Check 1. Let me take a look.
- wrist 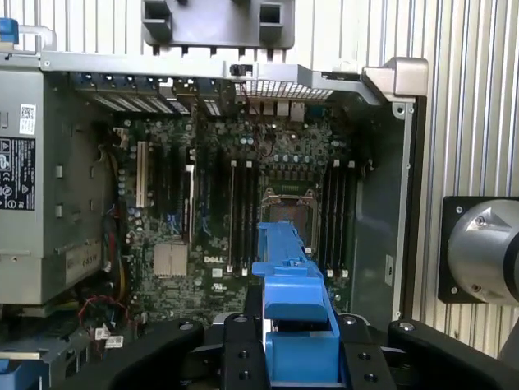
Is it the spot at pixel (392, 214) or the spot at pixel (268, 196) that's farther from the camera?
spot at pixel (268, 196)
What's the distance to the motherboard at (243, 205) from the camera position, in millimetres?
445
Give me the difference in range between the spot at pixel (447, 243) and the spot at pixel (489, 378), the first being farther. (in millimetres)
403
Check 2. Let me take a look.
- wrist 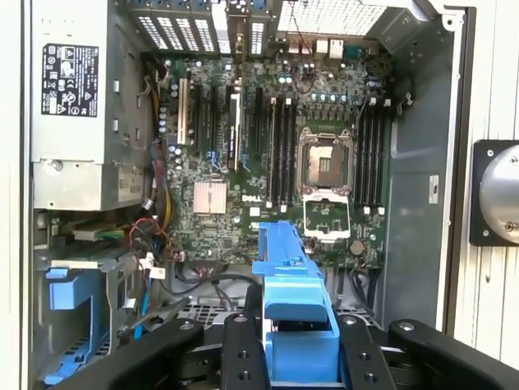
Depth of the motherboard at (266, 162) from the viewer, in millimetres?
457
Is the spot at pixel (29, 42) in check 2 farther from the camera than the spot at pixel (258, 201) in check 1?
No.
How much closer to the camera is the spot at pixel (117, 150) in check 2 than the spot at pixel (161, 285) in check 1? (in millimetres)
116
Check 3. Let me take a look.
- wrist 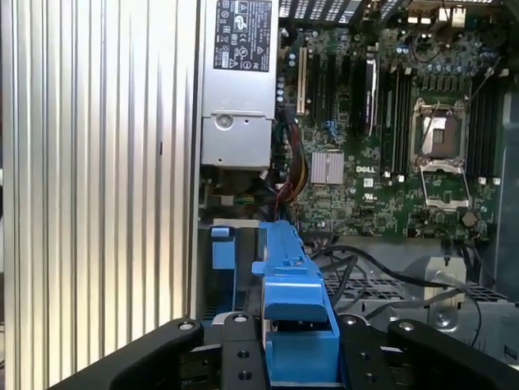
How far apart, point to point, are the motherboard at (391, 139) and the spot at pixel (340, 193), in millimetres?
104
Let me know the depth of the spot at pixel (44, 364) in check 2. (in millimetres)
328
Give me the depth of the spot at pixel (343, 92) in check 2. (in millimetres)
460
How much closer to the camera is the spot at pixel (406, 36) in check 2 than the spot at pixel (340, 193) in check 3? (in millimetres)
94
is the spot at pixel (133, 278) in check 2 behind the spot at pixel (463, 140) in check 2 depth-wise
Yes.
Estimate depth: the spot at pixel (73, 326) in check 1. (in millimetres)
368
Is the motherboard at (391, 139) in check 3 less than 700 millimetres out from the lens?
Yes.
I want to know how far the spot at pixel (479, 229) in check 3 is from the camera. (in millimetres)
468
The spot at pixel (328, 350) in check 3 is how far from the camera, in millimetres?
98
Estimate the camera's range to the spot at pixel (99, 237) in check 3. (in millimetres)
467
